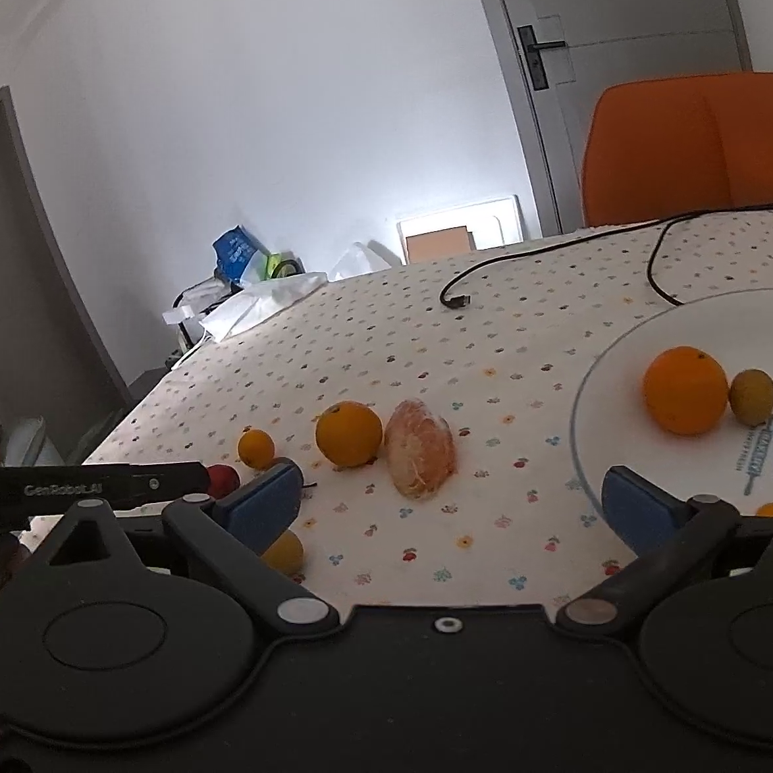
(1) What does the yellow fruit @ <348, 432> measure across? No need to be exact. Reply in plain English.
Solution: The yellow fruit @ <348, 432> is approximately 0.04 metres in width.
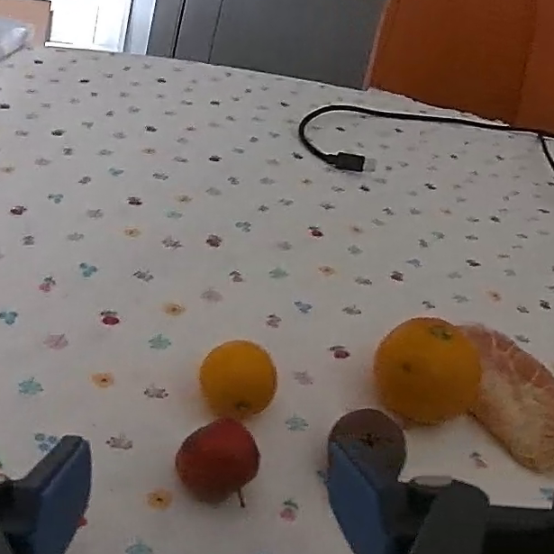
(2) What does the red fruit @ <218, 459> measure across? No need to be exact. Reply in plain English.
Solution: The red fruit @ <218, 459> is approximately 0.02 metres in width.
